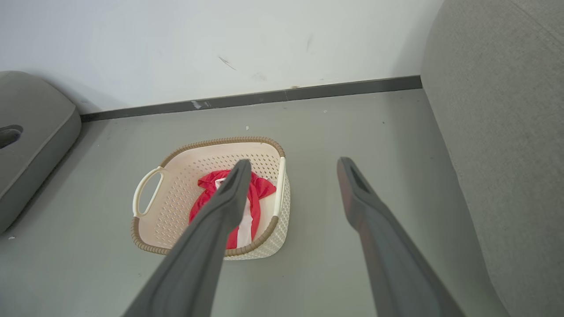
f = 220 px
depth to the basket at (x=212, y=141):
0.472 metres
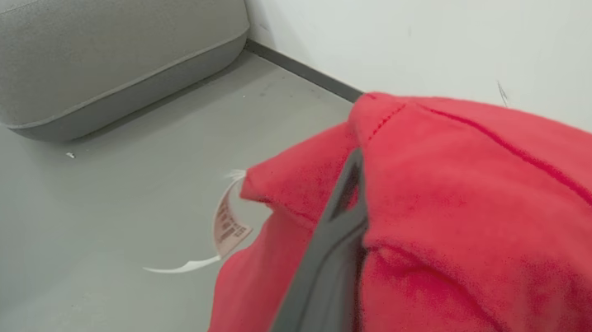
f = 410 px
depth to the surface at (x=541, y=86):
0.475 metres
